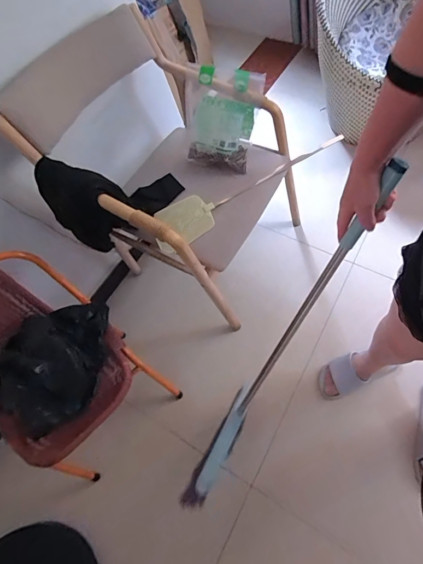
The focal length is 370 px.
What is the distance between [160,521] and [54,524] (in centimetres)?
31.3

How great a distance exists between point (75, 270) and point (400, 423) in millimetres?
1204

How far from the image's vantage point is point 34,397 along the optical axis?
997 millimetres

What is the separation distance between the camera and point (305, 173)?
1471 mm

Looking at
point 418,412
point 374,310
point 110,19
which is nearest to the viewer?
point 110,19

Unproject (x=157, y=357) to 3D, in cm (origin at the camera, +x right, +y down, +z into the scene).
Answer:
(-16.5, 23.8, 135.9)

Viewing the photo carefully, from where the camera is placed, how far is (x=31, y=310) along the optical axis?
1.086m

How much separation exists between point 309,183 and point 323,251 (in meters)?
0.298

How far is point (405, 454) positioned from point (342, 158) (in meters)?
1.127

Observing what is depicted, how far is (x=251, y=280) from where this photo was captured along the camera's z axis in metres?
1.428

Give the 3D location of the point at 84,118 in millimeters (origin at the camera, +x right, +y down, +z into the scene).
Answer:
(-345, -467, 1038)

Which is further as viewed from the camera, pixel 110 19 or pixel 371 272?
pixel 371 272

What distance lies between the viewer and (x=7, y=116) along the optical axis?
0.838m

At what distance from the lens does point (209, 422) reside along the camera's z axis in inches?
51.87

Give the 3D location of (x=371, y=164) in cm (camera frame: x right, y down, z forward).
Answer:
(22.0, -16.2, 45.1)

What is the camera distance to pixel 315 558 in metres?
1.092

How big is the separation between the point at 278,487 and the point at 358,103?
1.361 m

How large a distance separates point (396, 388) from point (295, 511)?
1.516 feet

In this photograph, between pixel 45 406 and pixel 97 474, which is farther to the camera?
pixel 97 474

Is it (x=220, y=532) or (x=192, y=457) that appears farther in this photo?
(x=192, y=457)

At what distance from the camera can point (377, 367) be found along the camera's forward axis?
3.646ft

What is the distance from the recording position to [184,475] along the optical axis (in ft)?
4.291

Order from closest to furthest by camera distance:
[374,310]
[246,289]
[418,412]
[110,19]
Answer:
1. [110,19]
2. [418,412]
3. [374,310]
4. [246,289]
